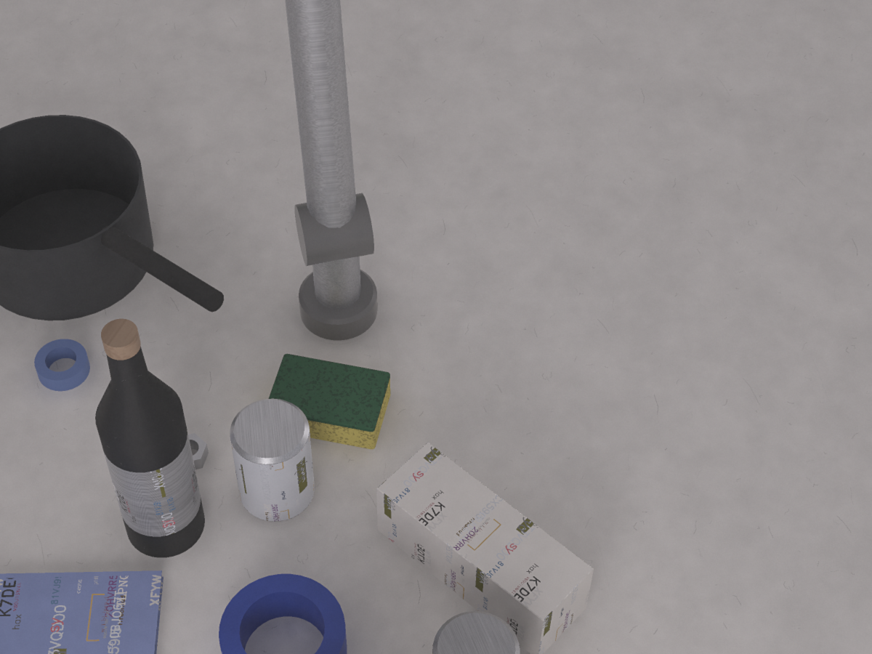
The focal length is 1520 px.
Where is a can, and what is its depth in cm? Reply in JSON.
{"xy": [272, 459], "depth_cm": 139.3}
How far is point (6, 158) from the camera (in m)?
1.674
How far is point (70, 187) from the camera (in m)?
1.741
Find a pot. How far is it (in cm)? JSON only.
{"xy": [70, 205], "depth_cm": 172.7}
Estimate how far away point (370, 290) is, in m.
1.616
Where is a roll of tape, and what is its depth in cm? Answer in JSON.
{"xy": [58, 353], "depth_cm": 158.9}
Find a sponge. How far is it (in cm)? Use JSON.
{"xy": [335, 398], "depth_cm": 152.3}
